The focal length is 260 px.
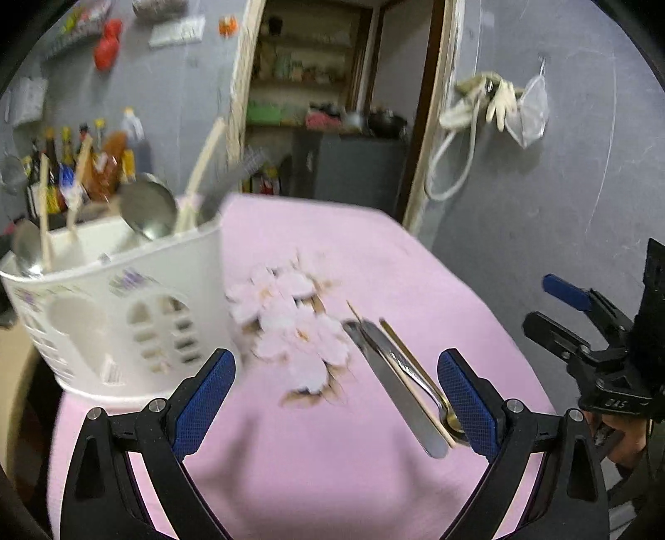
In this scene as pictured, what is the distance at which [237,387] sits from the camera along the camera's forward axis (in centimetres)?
17.6

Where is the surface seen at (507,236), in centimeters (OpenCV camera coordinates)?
(57.4, -14.5, 69.4)

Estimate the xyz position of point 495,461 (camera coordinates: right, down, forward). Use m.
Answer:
(0.043, 0.048, 0.044)

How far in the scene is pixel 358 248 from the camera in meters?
0.387

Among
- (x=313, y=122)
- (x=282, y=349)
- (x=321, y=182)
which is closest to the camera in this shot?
(x=282, y=349)

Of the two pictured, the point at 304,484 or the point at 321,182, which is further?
the point at 321,182

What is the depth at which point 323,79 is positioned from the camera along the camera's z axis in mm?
1563

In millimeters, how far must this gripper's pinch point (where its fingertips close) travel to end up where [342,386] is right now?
82

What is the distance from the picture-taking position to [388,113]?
1115 millimetres

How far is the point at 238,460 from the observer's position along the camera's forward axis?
0.419ft

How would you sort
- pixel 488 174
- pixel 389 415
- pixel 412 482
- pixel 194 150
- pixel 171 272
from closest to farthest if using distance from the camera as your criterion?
pixel 171 272
pixel 412 482
pixel 389 415
pixel 194 150
pixel 488 174

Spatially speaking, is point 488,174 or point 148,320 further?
point 488,174

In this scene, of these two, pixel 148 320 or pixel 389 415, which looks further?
pixel 389 415

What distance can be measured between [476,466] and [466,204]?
93.8 centimetres

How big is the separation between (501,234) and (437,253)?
1.201 ft

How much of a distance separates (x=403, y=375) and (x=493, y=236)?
30.34 inches

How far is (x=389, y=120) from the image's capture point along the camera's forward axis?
3.681 feet

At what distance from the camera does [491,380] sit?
0.681 ft

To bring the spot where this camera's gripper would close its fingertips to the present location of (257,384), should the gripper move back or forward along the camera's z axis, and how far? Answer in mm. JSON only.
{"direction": "forward", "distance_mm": 51}

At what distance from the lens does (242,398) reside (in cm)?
16.8

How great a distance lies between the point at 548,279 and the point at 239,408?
0.961 ft

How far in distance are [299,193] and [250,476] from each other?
144.0 cm

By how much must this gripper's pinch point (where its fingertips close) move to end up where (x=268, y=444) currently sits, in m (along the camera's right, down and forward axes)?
(-0.044, 0.076, 0.012)

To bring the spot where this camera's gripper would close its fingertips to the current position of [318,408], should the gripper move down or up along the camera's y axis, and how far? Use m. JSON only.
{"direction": "down", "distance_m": 0.061}

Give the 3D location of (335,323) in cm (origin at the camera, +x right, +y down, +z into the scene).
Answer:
(0.1, 4.3, 25.3)

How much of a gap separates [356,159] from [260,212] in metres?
0.891

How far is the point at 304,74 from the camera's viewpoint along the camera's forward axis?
150.7 cm
